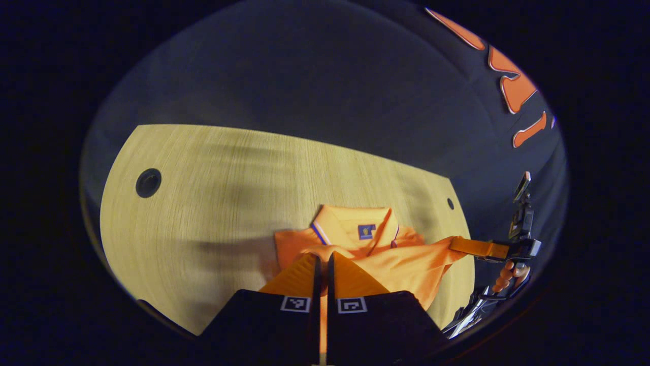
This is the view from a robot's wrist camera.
### What's the camera's distance to the collar @ (355, 226)?
27.0 centimeters, roughly.

### Camera distance of the surface at (413, 89)?
I'd say 20.3 centimeters.

### Now find how far the surface at (244, 266) is from the collar @ (355, 226).
About 19.3 centimeters, straight-line.

### what is distance of the surface at (395, 212) to the camera
About 34.1 centimeters.

